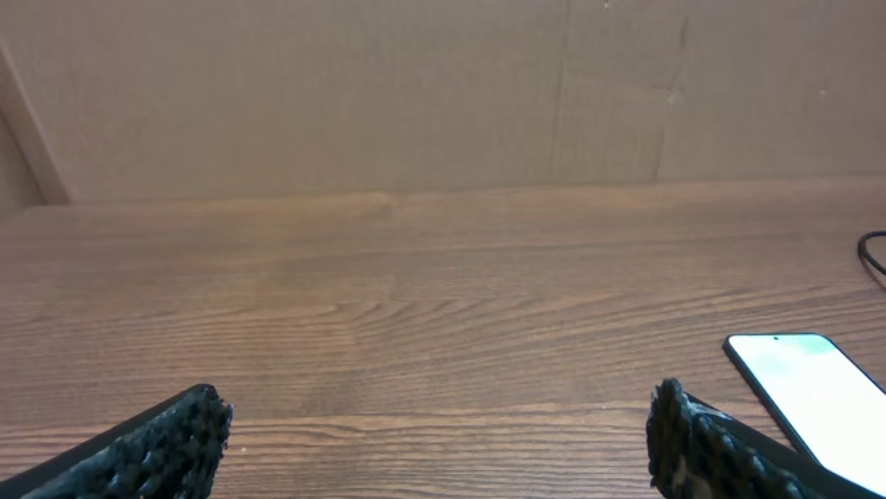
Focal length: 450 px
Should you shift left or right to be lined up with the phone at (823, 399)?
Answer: My answer: right.
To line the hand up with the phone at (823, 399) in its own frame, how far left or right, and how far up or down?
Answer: Move the gripper 9.6 inches to the right and 5.5 inches down.
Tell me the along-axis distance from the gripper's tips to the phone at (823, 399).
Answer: Close to 5.7 inches.
